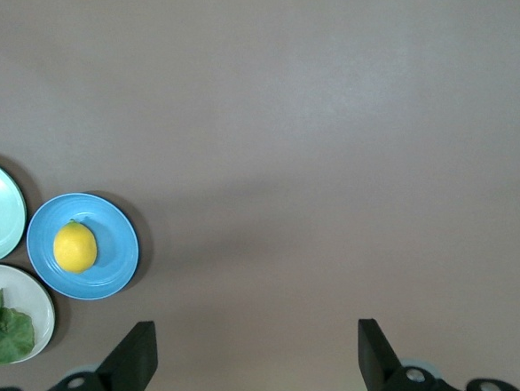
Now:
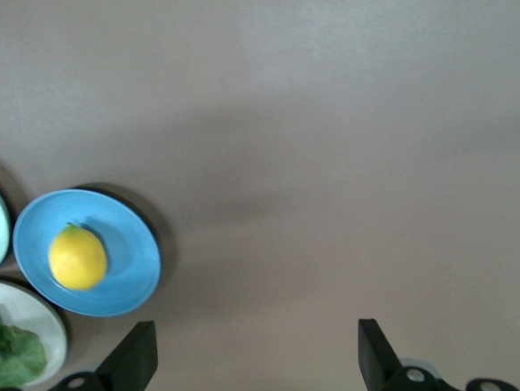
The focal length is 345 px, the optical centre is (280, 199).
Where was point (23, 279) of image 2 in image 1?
[27, 265]
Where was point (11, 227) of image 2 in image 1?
[27, 222]
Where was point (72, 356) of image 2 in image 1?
[57, 337]
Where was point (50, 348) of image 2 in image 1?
[39, 330]
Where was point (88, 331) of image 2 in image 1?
[73, 313]
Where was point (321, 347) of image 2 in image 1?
[266, 340]
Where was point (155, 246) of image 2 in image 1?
[136, 244]
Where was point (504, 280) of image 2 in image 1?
[412, 284]
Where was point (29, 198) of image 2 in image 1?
[44, 200]
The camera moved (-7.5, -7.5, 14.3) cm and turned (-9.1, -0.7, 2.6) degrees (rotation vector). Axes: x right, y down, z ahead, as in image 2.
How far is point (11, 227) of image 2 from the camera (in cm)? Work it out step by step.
In image 1: (27, 222)
Lens distortion: small
With the camera's turn undone = (27, 222) rotated by (9.1, 0.7, -2.6) degrees = (34, 178)
Disparity in y = 178 - 227 = -49 px
Pixels from centre = 178 - 199 = -21 px
Depth = (focal length * move down - pixels from centre * move ahead) / disparity = (345 * (-7.5) - (-21) * 14.3) / (-49) = (-2587.5 - (-300.3)) / (-49) = -2287.2 / (-49) = 46.7 cm
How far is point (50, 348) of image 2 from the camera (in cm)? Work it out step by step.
In image 1: (39, 330)
Lens distortion: small
With the camera's turn undone = (39, 330) rotated by (9.1, 0.7, -2.6) degrees = (61, 280)
Disparity in y = 280 - 348 = -68 px
Pixels from centre = 280 - 199 = 81 px
Depth = (focal length * move down - pixels from centre * move ahead) / disparity = (345 * (-7.5) - 81 * 14.3) / (-68) = (-2587.5 - 1158.3) / (-68) = -3745.8 / (-68) = 55.1 cm
